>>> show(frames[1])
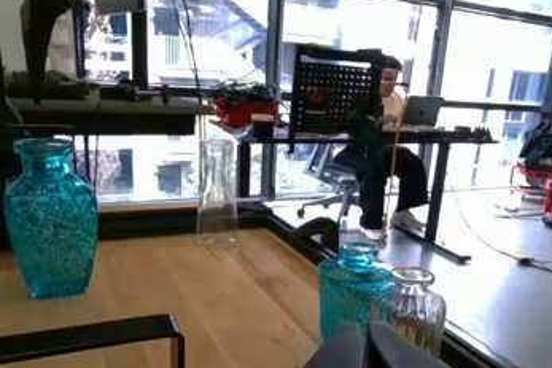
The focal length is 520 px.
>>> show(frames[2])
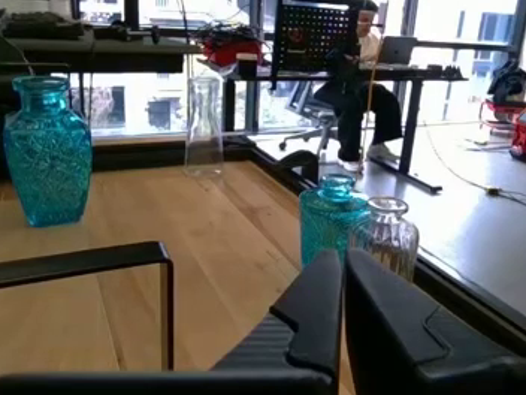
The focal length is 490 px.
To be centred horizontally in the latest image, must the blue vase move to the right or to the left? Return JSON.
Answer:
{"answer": "right"}
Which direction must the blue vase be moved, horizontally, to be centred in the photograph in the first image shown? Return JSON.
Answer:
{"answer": "right"}
